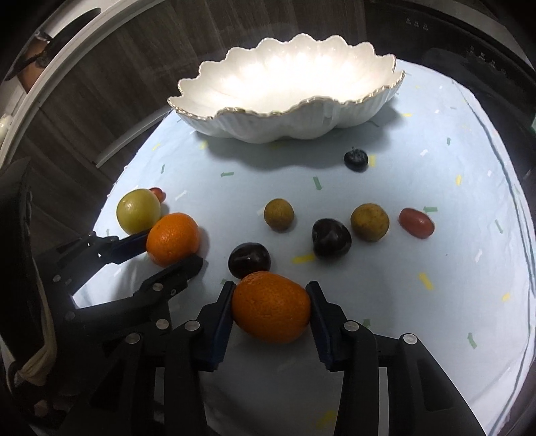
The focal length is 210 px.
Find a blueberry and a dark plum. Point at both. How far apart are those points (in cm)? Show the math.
Blueberry: at (356, 160), depth ~ 16.1 cm
Dark plum: at (249, 260), depth ~ 13.0 cm
Offset across the image ~ 11.9 cm
Depth offset = 16.1 - 13.0 = 3.1 cm
Straight-line distance = sqrt(offset across the image**2 + depth offset**2) = sqrt(11.9**2 + 3.1**2) = 12.3 cm
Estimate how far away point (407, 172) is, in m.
0.15
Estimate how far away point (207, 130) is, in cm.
17.7
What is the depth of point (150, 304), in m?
0.10
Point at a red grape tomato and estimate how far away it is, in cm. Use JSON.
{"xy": [416, 223], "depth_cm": 12.4}
